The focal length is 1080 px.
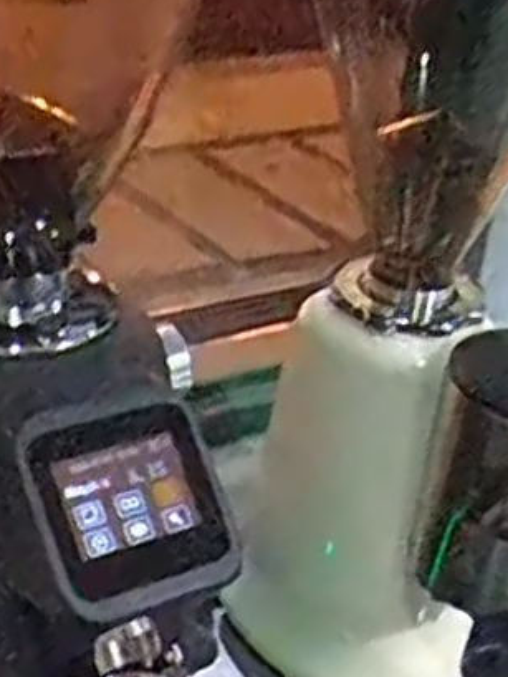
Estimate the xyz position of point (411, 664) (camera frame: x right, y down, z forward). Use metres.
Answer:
(0.134, 0.275, 0.893)

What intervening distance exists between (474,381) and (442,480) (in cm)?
8.5

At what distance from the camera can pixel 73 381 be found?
59.7 cm

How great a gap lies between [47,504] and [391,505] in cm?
41.8

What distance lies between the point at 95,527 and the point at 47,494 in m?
0.029

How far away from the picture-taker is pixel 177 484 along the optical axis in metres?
0.553

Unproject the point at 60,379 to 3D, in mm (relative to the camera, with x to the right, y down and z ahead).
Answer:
(-108, 23, 600)

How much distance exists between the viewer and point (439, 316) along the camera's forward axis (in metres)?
0.797

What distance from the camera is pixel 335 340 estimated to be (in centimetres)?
82.4

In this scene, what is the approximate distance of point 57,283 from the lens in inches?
24.26

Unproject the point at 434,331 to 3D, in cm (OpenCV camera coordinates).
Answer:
(12.9, -0.3, 79.6)

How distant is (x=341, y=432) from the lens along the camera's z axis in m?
0.874

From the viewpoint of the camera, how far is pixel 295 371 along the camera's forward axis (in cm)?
87.5

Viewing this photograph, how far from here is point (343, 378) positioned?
842 mm

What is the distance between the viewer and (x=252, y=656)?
0.927m
